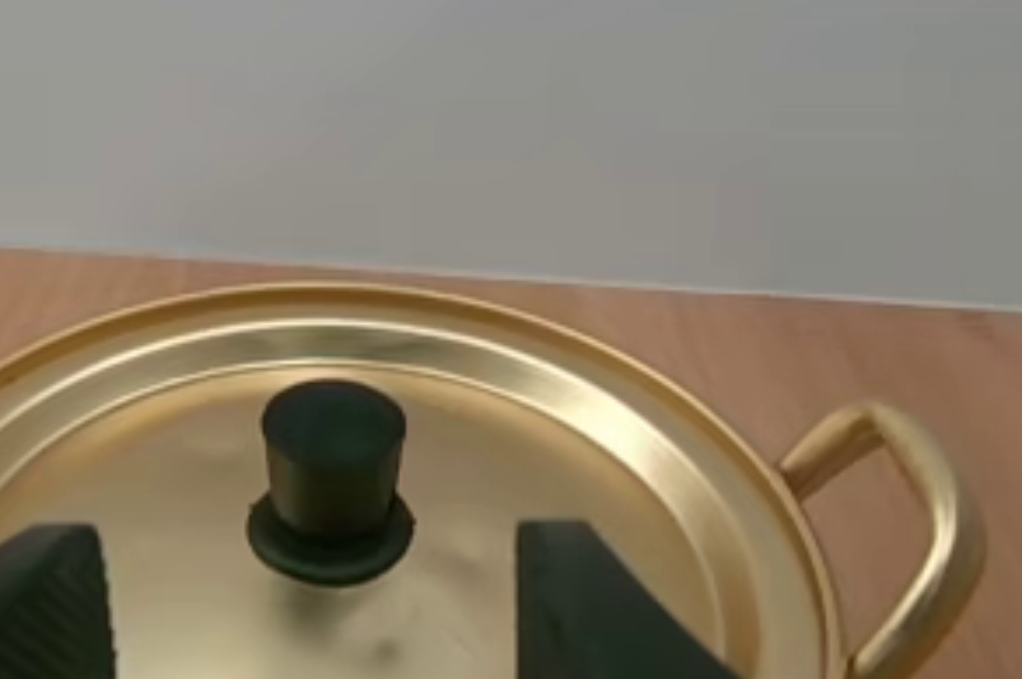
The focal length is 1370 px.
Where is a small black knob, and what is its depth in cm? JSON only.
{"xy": [330, 526], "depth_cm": 21.8}
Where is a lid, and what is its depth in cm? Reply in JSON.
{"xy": [243, 656], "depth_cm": 20.0}
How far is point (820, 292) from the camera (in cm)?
45.5
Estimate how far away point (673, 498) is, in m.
0.256
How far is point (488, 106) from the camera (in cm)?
42.1
